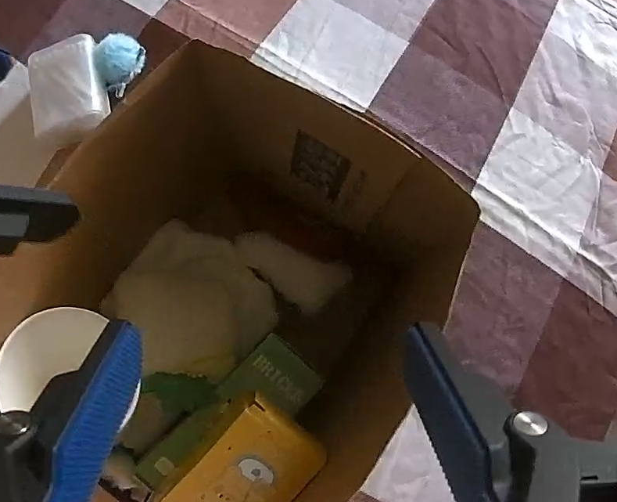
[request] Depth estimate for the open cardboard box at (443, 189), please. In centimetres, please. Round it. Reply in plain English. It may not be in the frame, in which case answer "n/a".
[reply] The depth is 18 cm.
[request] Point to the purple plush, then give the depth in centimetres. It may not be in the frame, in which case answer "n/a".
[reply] n/a
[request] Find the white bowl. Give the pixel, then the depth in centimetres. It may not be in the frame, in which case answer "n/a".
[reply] (41, 355), 20 cm
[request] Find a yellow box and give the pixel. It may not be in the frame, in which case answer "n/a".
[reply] (237, 474)
